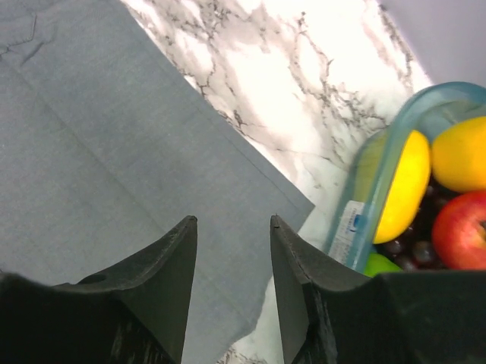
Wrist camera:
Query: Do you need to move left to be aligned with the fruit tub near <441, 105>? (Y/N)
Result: N
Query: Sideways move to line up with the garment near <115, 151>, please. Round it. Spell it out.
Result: left four inches
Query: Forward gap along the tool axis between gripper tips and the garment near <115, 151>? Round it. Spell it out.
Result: four inches
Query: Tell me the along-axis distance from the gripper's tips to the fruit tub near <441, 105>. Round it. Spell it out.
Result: five inches
